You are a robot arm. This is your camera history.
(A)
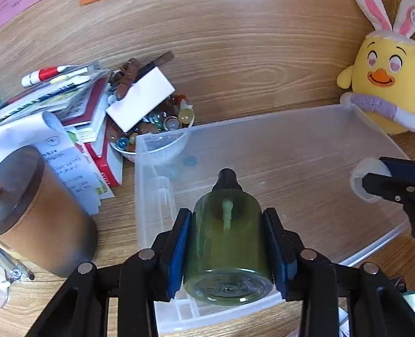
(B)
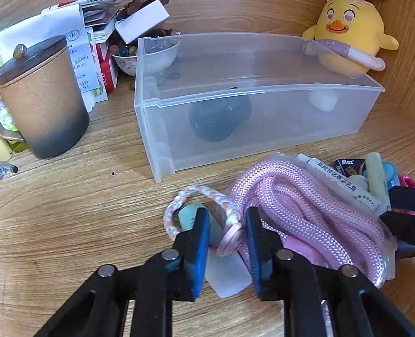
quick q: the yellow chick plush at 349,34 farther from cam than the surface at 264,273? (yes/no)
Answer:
Yes.
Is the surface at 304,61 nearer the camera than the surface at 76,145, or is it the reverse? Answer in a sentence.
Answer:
Between the surface at 304,61 and the surface at 76,145, the one that comes first in depth is the surface at 76,145.
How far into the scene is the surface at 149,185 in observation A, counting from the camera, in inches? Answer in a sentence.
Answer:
In camera coordinates, the surface at 149,185 in observation A has a depth of 7.1in.
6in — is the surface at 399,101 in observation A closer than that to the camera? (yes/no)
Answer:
No.
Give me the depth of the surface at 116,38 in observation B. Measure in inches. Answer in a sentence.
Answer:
The depth at the surface at 116,38 in observation B is 9.7in.
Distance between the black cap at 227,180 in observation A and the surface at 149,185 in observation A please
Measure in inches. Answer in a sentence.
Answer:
A string stretched from the black cap at 227,180 in observation A to the surface at 149,185 in observation A would measure 2.9in.
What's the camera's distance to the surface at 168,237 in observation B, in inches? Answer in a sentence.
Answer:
Relative to the camera, the surface at 168,237 in observation B sits at a depth of 5.8in.
